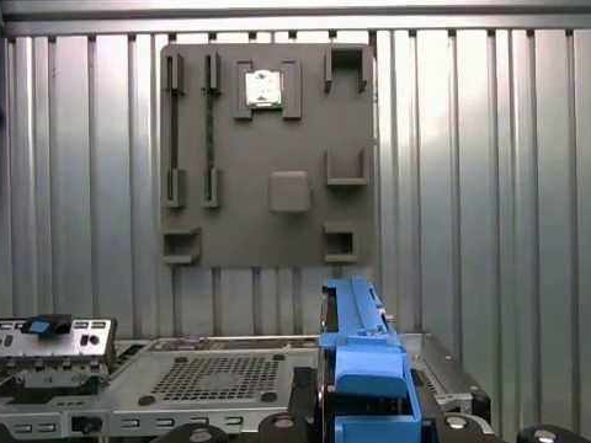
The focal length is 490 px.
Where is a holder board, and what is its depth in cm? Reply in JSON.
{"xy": [267, 158], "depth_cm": 47.0}
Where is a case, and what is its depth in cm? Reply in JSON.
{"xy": [241, 374], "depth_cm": 36.7}
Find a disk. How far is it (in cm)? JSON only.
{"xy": [360, 356], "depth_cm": 13.3}
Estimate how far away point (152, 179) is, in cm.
47.7
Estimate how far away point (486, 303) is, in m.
0.48
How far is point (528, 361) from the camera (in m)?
0.48
